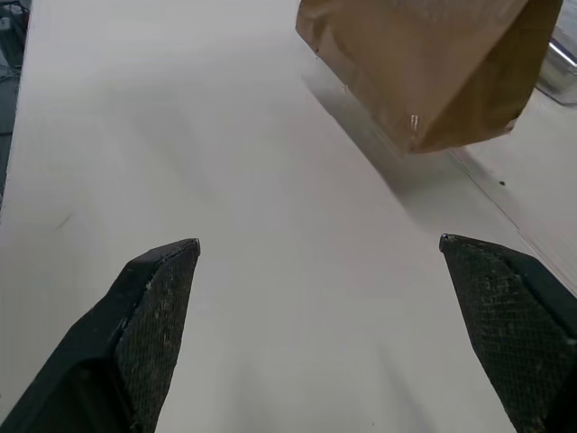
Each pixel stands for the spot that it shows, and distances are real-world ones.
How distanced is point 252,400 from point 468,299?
0.108 m

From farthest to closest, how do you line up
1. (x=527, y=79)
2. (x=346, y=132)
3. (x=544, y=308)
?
(x=346, y=132)
(x=527, y=79)
(x=544, y=308)

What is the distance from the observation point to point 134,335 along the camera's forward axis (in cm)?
6.3

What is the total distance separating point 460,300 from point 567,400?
3.7 cm

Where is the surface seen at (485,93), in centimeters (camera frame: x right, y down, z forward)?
(12.9, -7.9, 22.5)

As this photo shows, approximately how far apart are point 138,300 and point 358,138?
0.994 ft

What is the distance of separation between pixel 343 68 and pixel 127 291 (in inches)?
10.84

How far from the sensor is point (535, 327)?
65 millimetres

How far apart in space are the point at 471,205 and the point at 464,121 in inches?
3.69

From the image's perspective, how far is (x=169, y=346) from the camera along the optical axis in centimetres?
8.0

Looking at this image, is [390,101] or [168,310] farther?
[390,101]

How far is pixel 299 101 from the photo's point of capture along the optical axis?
1.198 ft

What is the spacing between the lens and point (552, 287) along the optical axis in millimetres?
67

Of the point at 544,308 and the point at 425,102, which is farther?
the point at 425,102

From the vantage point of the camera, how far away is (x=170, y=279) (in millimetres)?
81

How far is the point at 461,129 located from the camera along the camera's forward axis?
24.0 centimetres

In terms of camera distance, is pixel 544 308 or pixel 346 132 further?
pixel 346 132

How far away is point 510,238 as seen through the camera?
28.2 centimetres

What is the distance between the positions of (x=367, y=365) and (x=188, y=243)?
5.54 inches

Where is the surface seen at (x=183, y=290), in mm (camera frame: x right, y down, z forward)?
(-26, 19, 90)

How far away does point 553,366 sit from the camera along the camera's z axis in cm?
6.1

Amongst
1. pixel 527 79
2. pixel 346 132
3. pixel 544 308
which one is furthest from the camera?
pixel 346 132

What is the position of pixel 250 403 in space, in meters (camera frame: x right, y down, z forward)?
(-0.015, 0.083, 0.153)
